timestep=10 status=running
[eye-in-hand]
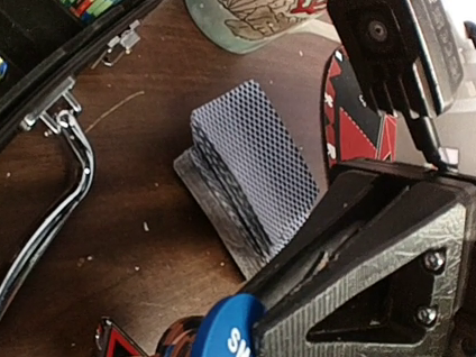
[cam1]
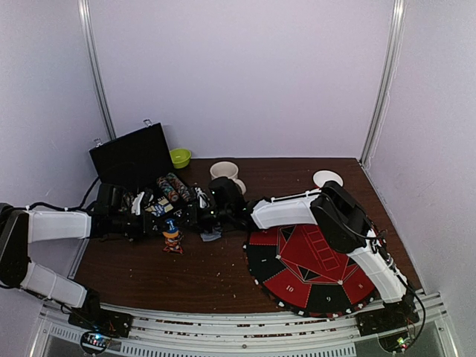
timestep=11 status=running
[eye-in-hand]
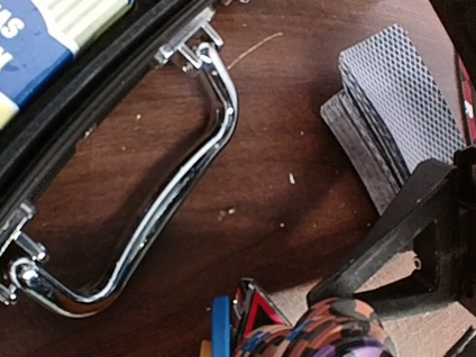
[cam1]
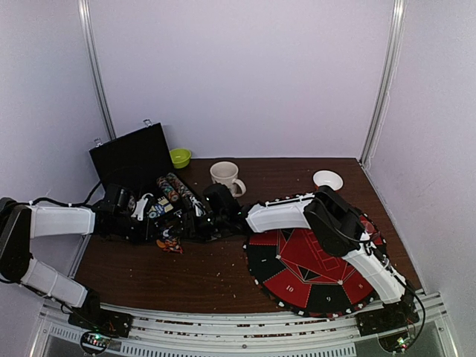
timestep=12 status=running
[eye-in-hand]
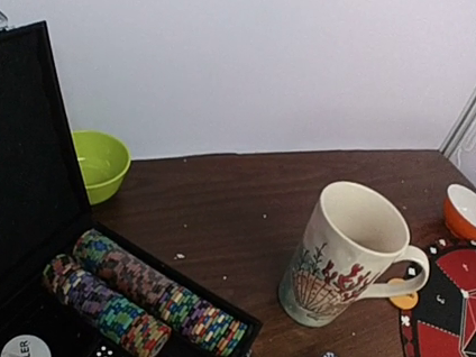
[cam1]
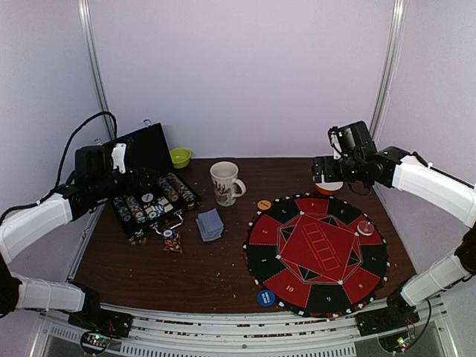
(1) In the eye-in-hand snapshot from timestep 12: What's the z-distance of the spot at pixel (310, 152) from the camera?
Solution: About 66.5 cm from the camera.
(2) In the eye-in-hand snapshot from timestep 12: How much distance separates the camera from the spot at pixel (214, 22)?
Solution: It's roughly 45.4 cm from the lens.
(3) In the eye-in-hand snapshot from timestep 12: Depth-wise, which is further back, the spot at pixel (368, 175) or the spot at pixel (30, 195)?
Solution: The spot at pixel (368, 175), it's more distant.
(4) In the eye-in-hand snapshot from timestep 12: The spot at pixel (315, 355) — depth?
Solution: That's 35.4 cm.
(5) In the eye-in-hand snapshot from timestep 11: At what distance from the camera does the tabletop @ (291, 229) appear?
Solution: It's about 16.2 cm away.
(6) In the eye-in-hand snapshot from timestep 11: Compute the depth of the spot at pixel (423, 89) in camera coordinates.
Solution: That's 18.6 cm.
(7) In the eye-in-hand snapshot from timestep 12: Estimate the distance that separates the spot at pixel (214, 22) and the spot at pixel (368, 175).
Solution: I get 38.6 cm.
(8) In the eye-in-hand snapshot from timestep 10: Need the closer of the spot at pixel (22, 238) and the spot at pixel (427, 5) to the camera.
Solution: Should be the spot at pixel (427, 5).
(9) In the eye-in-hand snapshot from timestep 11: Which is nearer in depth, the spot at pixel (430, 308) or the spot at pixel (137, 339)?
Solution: That's the spot at pixel (137, 339).
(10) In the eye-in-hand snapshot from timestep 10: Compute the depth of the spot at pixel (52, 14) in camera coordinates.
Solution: Looks like 15.5 cm.
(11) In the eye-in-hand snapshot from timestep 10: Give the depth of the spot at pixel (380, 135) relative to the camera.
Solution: About 43.0 cm.
